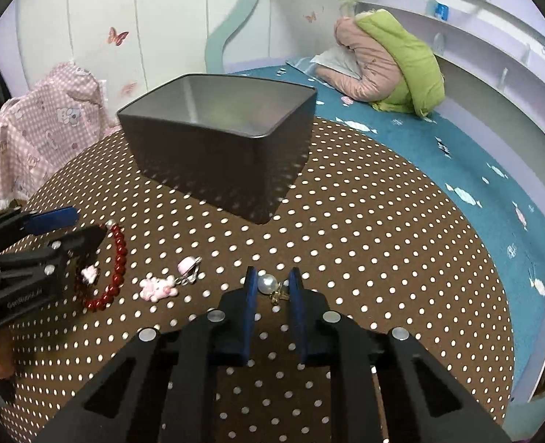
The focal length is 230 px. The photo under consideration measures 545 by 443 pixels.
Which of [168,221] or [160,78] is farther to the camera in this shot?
[160,78]

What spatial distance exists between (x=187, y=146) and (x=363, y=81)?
3.634ft

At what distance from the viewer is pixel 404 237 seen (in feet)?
0.496

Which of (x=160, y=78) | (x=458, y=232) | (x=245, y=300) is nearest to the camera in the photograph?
(x=245, y=300)

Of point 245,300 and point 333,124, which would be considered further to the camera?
point 333,124

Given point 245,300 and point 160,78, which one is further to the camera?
point 160,78

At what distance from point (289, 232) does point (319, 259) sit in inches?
1.11

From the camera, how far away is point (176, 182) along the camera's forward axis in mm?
171

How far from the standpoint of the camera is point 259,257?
0.468ft

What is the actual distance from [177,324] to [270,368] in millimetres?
58

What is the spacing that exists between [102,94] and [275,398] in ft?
3.975

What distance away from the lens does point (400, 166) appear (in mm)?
204

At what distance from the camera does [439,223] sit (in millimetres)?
159

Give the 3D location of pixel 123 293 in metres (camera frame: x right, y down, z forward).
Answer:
(-0.099, 0.048, 0.121)

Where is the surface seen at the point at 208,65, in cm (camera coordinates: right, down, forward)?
(-38.7, -93.7, 107.8)

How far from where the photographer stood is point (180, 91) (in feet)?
0.522

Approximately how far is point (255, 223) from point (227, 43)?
1.398 metres

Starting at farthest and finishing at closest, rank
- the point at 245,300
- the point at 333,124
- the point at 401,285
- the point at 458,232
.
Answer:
the point at 333,124 > the point at 458,232 > the point at 401,285 > the point at 245,300

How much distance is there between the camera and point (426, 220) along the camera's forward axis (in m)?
0.161

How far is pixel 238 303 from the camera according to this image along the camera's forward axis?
8.7 cm

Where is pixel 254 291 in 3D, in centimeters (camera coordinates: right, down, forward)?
(-0.8, 3.2, 10.0)

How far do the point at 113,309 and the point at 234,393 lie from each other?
94mm

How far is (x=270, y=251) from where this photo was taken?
14.7 cm
